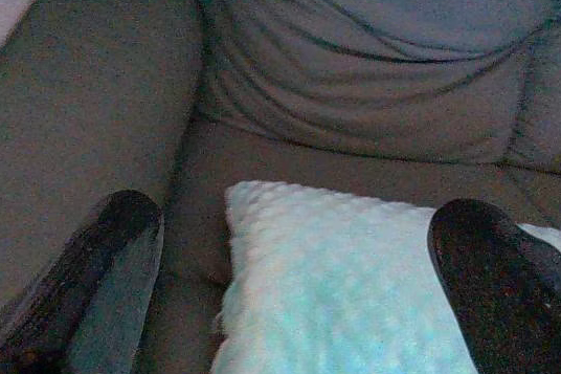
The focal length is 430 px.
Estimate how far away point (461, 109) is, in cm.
61.3
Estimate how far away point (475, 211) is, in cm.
9.0
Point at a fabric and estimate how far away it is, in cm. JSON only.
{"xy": [393, 59], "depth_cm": 55.2}
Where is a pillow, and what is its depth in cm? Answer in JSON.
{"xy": [343, 345], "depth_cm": 27.7}
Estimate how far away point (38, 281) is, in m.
0.07
